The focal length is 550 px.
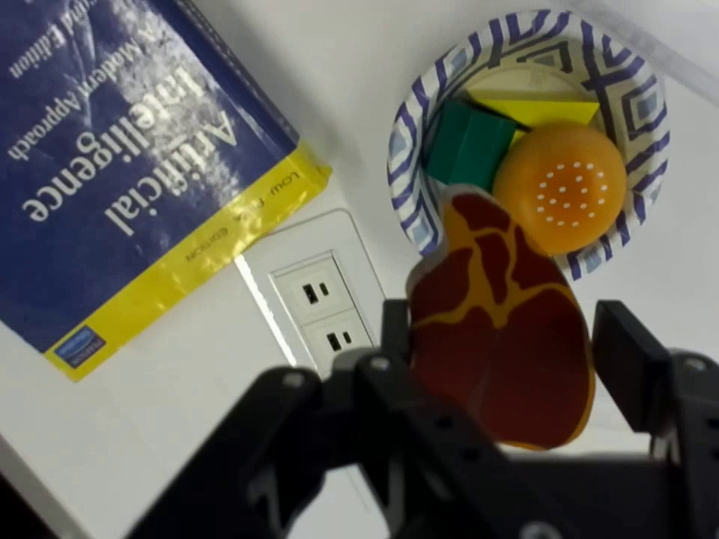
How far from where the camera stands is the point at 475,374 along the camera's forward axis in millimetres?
145

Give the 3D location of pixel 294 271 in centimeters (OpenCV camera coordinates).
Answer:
(-3.9, 0.1, 33.6)

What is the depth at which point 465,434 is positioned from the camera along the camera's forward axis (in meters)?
0.09

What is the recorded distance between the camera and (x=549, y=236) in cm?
28.2

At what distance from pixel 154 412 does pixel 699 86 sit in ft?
1.30

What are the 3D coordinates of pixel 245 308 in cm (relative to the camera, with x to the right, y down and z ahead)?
(-7.1, 2.5, 34.9)

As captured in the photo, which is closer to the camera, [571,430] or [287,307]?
[571,430]

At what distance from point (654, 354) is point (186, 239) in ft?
0.74

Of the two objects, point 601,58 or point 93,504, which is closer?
point 601,58

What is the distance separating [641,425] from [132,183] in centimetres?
24.1

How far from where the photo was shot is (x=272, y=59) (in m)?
0.29

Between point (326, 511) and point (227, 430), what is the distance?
365mm

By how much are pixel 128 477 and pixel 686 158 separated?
0.43 m

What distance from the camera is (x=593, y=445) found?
0.39 m

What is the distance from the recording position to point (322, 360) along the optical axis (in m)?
0.36

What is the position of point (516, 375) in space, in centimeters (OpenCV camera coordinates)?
(4.3, 2.9, 14.6)

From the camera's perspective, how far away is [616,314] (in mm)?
146

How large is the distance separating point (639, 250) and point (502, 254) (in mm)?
232

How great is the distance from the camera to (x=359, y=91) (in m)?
0.30

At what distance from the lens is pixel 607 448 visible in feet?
1.28

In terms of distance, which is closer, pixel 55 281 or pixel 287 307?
pixel 55 281

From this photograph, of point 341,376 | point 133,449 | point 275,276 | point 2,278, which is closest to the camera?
point 341,376

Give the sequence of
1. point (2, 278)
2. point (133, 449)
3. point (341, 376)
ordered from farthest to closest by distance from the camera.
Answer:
point (133, 449) → point (2, 278) → point (341, 376)
